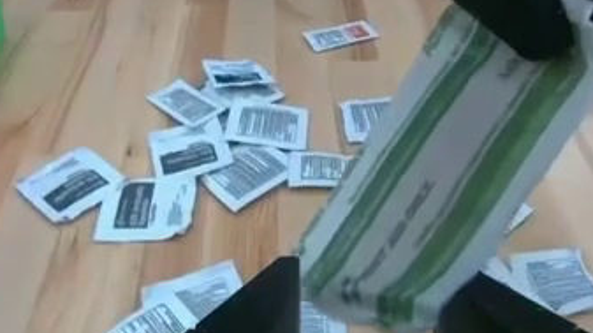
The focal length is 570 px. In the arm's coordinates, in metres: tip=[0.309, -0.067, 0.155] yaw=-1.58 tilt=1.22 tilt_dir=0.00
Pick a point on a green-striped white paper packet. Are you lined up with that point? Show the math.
Green-striped white paper packet: pixel (479, 122)
Going straight down, the gripper lands at: (369, 286)
Error right in the image ≈ 0.020 m
Error up in the image ≈ 0.014 m
Image right, in the arm's axes = (cos(yaw), sin(yaw)) = (cos(-1.58), sin(-1.58)) = (-0.009, -1.000)
Image up, in the arm's axes = (-sin(yaw), cos(yaw)) = (1.000, -0.009)
Move = error right · image right + error up · image up = 0.020 · (-0.009, -1.000) + 0.014 · (1.000, -0.009) = (0.014, -0.020) m
New position = tip + move = (0.309, -0.067) + (0.014, -0.020) = (0.323, -0.087) m
Distance to move = √(0.014² + (-0.020)²) = 0.024 m
Lined up (within 0.02 m)? 0.024 ≥ 0.02, so no
